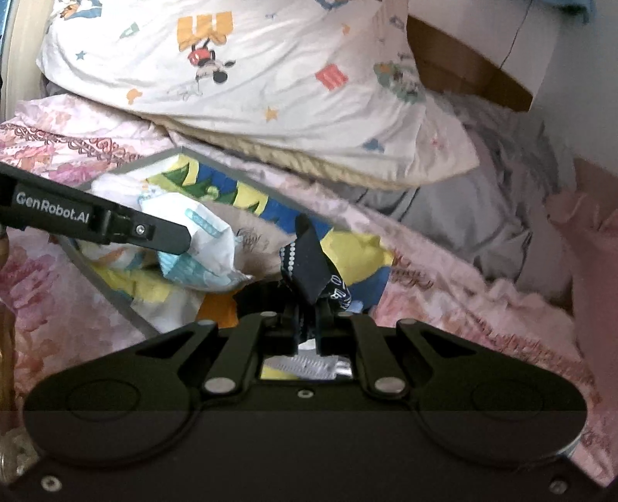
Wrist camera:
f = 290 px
### What is the depth value of the spot at x=514, y=223? Report lengths in centimetres. Digits only.
44

### Estimate the camera's range to the packet at x=201, y=243. Report lengths in centimetres. Digits only.
15

